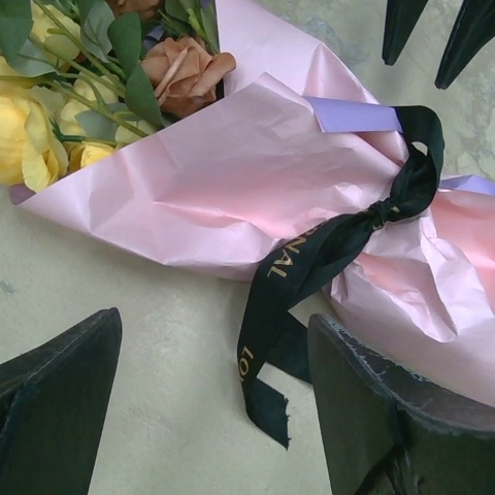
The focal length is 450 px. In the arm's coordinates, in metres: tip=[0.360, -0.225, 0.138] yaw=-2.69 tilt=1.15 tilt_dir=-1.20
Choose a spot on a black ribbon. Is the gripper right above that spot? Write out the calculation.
Black ribbon: at (301, 267)
Where the gripper would land: (185, 353)
Gap right in the picture ≈ 0.051 m
Gap up in the picture ≈ 0.038 m
Picture right, in the arm's axes = (cos(yaw), sin(yaw)) = (cos(-2.69), sin(-2.69)) = (-0.900, -0.436)
Picture up, in the arm's axes = (-sin(yaw), cos(yaw)) = (0.436, -0.900)
Move = gap right · picture right + gap up · picture up = 0.051 · (-0.900, -0.436) + 0.038 · (0.436, -0.900) = (-0.029, -0.056) m
Target = tip + move = (0.360, -0.225) + (-0.029, -0.056) = (0.331, -0.281) m
Distance to move = √((-0.029)² + (-0.056)²) = 0.063 m
Lined up (within 0.02 m)? 0.063 ≥ 0.02, so no
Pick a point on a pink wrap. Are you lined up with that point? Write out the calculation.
Pink wrap: at (480, 289)
Where the gripper would land: (185, 353)
Gap right in the picture ≈ 0.143 m
Gap up in the picture ≈ 0.029 m
Picture right, in the arm's axes = (cos(yaw), sin(yaw)) = (cos(-2.69), sin(-2.69)) = (-0.900, -0.436)
Picture up, in the arm's axes = (-sin(yaw), cos(yaw)) = (0.436, -0.900)
Move = gap right · picture right + gap up · picture up = 0.143 · (-0.900, -0.436) + 0.029 · (0.436, -0.900) = (-0.116, -0.088) m
Target = tip + move = (0.360, -0.225) + (-0.116, -0.088) = (0.244, -0.313) m
Distance to move = √((-0.116)² + (-0.088)²) = 0.146 m
Lined up (within 0.02 m)? 0.146 ≥ 0.02, so no
